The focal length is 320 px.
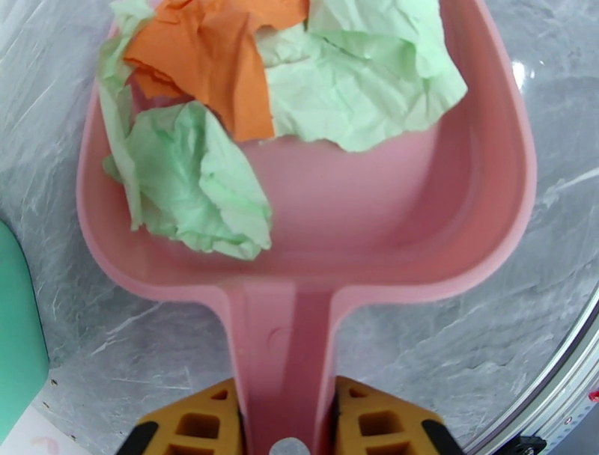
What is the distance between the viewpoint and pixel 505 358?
143 millimetres

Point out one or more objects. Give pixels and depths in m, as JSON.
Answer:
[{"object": "pink dustpan", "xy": [359, 224], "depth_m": 0.099}, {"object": "paper scraps", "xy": [194, 179], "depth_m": 0.086}]

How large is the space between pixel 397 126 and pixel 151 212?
0.257 ft

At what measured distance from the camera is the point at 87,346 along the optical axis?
0.608ft

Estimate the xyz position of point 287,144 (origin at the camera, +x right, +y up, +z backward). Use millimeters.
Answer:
(-1, 28, -98)

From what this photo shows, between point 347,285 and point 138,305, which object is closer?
point 347,285

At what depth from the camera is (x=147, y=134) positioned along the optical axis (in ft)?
0.271

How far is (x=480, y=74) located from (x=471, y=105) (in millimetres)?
12

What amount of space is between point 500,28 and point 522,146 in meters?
0.085

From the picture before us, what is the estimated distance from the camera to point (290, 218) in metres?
0.101

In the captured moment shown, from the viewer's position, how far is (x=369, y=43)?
72mm

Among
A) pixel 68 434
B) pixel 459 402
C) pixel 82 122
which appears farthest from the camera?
pixel 68 434

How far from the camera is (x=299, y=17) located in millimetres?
79

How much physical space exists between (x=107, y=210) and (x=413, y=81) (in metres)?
0.098

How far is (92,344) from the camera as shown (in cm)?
18.3

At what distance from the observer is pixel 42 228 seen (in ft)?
0.513

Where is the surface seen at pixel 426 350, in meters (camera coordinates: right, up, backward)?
(0.071, -0.061, -0.146)

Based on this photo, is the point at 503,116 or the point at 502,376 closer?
the point at 503,116
